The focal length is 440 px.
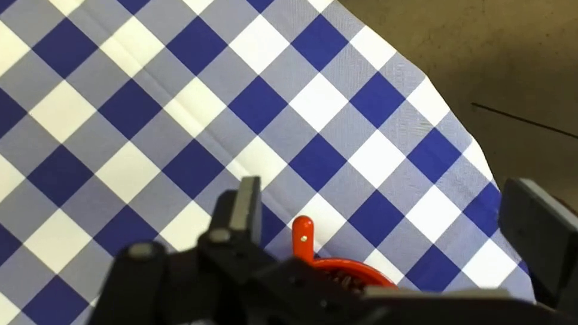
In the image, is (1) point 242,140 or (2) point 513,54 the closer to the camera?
(1) point 242,140

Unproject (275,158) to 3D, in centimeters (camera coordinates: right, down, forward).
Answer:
(-1.3, -0.5, 43.2)

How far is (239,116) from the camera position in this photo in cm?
42.9

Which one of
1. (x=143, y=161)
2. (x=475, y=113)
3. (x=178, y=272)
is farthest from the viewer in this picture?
(x=475, y=113)

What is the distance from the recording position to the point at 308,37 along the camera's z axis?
0.438 m

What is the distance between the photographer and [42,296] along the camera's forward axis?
1.343ft

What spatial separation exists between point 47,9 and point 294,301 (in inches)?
17.11

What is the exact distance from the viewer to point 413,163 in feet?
1.466

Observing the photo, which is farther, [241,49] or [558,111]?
[558,111]

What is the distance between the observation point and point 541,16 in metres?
1.356

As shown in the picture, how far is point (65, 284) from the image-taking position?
0.411 meters

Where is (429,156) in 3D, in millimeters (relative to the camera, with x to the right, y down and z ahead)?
(145, -6, 449)

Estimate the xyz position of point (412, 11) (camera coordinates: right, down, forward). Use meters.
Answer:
(0.376, -0.462, 1.310)

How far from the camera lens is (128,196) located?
41.8cm

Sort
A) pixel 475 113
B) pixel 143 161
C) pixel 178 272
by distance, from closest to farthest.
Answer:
1. pixel 178 272
2. pixel 143 161
3. pixel 475 113

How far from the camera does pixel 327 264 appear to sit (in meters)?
0.403

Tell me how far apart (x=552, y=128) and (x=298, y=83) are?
48.54 inches

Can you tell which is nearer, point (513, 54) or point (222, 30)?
point (222, 30)

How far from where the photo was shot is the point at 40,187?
0.410 meters

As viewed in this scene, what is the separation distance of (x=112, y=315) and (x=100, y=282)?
0.365m

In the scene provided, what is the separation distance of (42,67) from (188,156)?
0.159m

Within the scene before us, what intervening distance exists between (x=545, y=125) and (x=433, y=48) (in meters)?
0.430

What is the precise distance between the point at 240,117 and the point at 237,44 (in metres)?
0.073
